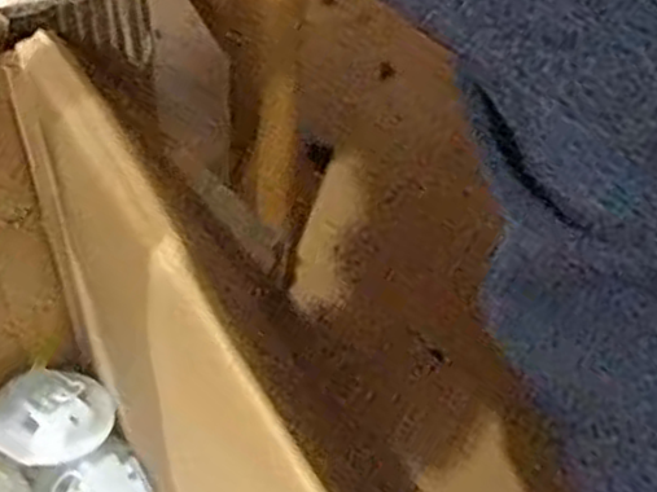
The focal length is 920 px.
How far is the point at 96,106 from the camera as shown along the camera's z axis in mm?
311

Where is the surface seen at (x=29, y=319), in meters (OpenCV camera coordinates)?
(-0.160, 0.040, 0.480)

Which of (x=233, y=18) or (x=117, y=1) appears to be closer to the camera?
(x=117, y=1)

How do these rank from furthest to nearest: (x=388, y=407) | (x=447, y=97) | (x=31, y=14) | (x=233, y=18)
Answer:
(x=447, y=97)
(x=388, y=407)
(x=233, y=18)
(x=31, y=14)

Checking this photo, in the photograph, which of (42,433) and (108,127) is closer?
(108,127)

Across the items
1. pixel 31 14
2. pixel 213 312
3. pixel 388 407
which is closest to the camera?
pixel 213 312

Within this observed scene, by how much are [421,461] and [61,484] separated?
218 millimetres

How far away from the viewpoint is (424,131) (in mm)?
685

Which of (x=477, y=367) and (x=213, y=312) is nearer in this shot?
(x=213, y=312)

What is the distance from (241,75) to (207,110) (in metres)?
0.029

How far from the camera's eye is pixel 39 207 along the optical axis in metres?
0.402

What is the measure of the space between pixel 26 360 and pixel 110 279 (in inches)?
4.43

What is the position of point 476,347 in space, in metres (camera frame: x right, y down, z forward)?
(0.092, 0.064, 0.612)

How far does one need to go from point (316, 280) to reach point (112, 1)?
31.5cm

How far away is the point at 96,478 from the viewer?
0.502m

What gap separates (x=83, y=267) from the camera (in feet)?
1.386

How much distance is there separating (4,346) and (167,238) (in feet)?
0.806

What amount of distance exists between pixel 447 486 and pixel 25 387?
258mm

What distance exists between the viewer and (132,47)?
0.365m

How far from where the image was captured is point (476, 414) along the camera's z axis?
1.952ft

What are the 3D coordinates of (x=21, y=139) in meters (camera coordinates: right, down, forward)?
(-0.124, -0.043, 0.360)

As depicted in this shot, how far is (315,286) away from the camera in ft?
2.069

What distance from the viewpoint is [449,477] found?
579mm
